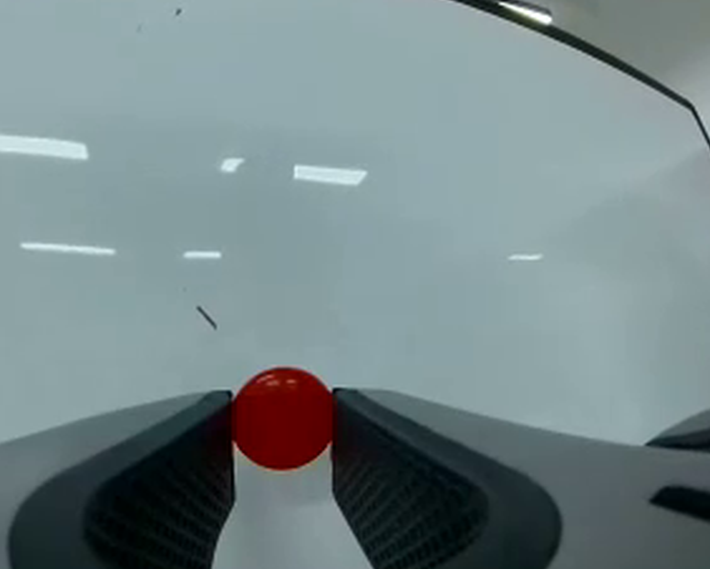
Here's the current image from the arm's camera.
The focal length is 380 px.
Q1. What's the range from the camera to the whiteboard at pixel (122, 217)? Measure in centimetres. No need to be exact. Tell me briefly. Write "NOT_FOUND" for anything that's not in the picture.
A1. 13 centimetres, roughly.

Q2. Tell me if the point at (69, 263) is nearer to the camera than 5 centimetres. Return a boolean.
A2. False

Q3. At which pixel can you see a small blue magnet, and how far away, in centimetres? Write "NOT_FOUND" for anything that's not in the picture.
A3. NOT_FOUND

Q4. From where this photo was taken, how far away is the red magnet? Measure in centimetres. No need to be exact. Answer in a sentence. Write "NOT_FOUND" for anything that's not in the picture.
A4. I'd estimate 12 centimetres.

